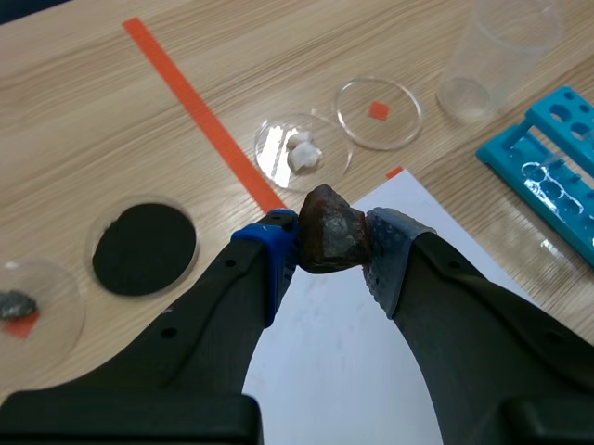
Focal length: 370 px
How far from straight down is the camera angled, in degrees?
25 degrees
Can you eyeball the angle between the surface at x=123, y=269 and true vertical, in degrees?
88 degrees
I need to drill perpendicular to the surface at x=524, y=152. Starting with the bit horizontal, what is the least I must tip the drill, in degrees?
88 degrees
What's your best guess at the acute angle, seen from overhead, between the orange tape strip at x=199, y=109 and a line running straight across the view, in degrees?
54 degrees
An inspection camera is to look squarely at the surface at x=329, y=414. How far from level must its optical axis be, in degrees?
90 degrees
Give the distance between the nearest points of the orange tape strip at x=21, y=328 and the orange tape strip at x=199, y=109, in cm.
18.8 centimetres
